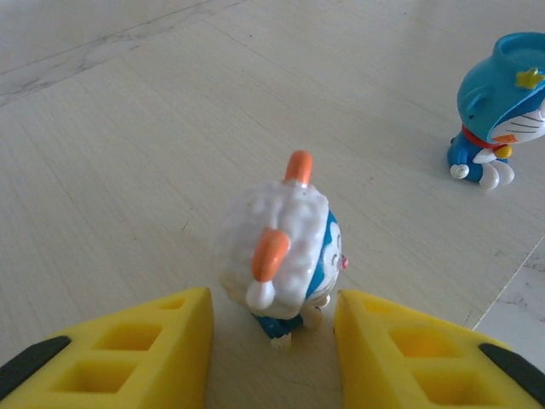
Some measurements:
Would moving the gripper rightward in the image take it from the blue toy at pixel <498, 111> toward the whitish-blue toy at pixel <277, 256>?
No.
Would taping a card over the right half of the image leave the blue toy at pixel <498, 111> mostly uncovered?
No.
